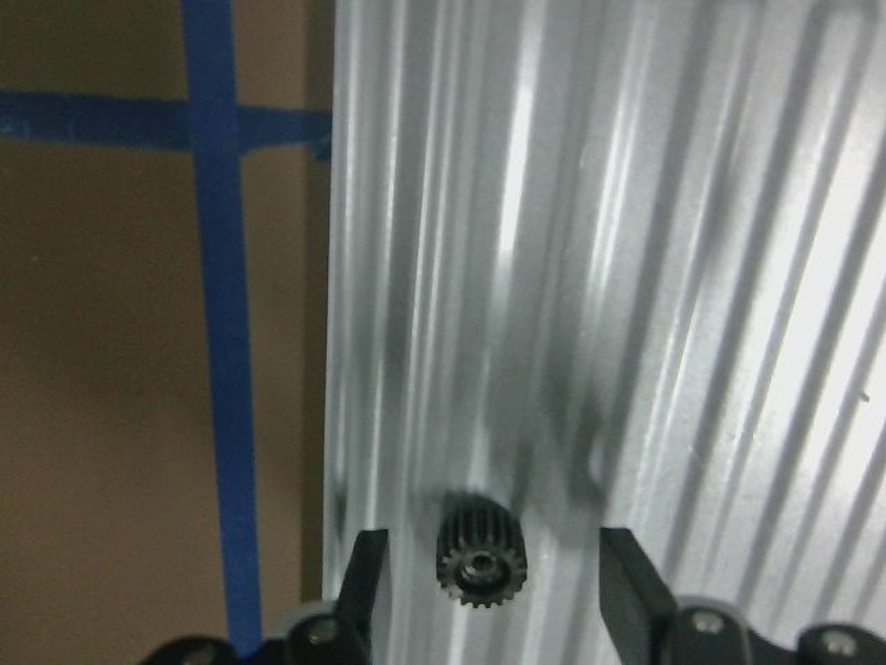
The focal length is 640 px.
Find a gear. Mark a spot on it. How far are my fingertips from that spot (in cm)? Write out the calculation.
Where the fingertips would meet: pixel (494, 569), depth ≈ 16.0 cm
Gear: pixel (481, 550), depth ≈ 14.7 cm
Ahead = object depth - fingertip depth = 14.7 - 16.0 = -1.3 cm
Right of the fingertips ≈ -0.4 cm
Down from the fingertips ≈ -0.9 cm
Total distance = √(ahead² + right² + down²) = √((-1.3)² + (-0.4)² + (-0.9)²) = 1.6 cm
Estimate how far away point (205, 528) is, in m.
0.166
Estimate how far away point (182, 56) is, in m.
0.125
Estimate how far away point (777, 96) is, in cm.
12.1
